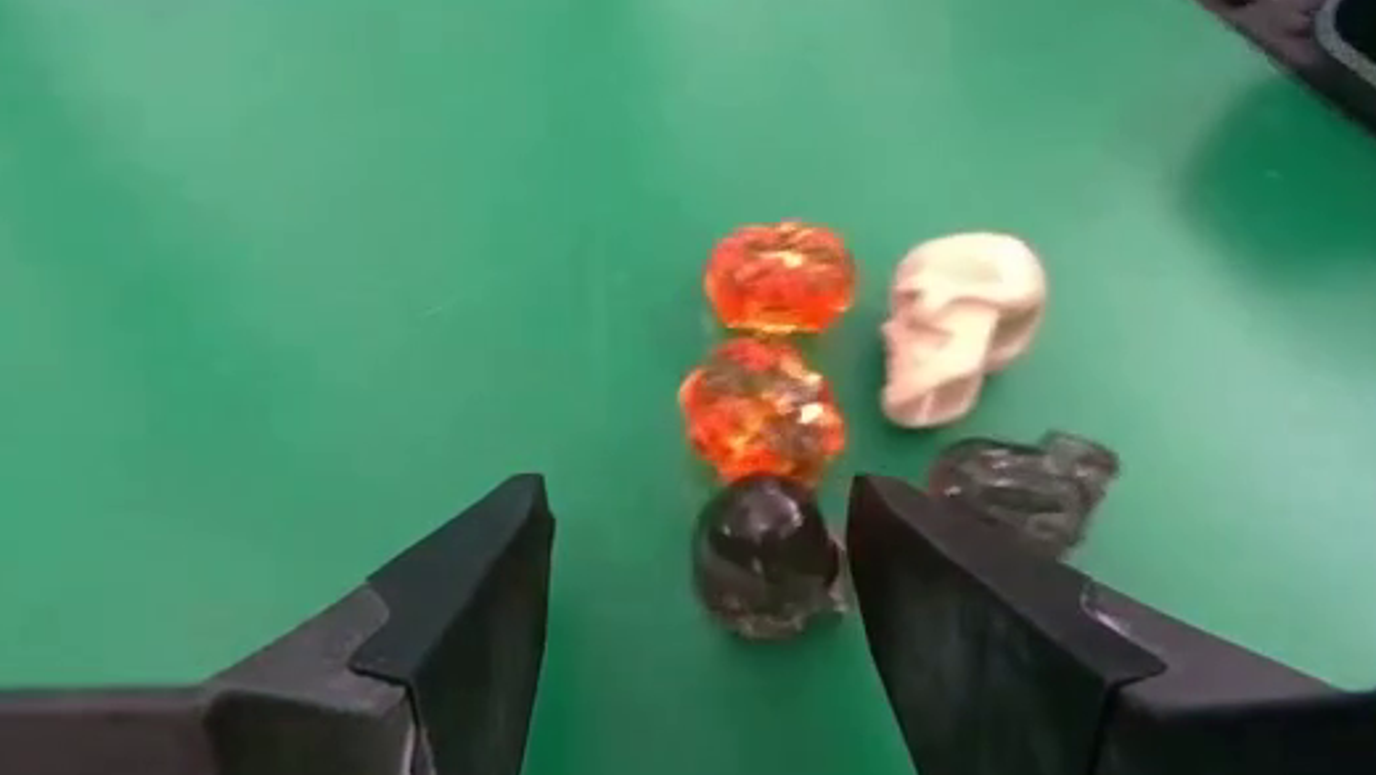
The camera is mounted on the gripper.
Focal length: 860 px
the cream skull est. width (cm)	2
